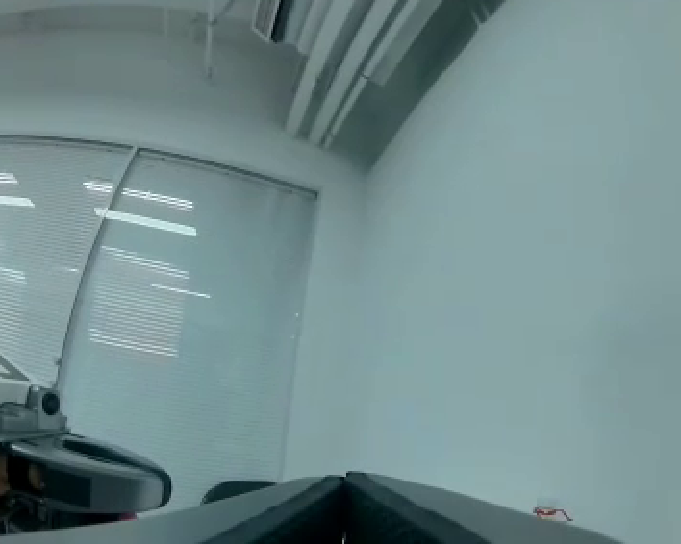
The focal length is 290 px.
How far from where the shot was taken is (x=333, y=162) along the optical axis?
201.3cm

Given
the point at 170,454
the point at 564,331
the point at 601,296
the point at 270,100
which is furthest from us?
the point at 270,100

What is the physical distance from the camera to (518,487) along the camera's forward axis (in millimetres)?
407

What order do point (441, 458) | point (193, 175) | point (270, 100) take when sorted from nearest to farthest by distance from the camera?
point (441, 458) → point (193, 175) → point (270, 100)

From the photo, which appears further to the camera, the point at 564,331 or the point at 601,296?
the point at 564,331

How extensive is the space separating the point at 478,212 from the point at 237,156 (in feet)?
4.977

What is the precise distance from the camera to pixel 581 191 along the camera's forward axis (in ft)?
1.655

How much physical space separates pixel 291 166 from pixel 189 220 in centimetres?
73.1

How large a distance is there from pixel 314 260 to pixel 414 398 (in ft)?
3.361

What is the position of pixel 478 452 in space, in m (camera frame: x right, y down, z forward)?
(0.314, 0.399, 0.533)

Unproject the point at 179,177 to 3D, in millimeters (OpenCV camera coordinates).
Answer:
(-925, -573, 1595)

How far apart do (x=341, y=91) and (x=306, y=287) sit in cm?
115.0

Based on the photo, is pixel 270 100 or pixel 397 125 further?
pixel 270 100

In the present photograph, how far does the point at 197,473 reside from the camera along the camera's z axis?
1045mm

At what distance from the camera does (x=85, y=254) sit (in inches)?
49.39

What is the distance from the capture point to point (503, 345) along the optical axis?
1.933ft

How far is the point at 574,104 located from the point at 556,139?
102 millimetres

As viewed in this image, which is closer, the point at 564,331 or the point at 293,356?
the point at 564,331

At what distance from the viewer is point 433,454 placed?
0.658 m

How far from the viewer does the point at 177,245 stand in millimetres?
1446

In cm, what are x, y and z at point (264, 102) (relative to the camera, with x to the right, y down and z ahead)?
(-55.0, -125.1, 203.3)

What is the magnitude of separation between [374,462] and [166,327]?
3.686 feet

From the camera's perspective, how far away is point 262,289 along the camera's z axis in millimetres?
1510
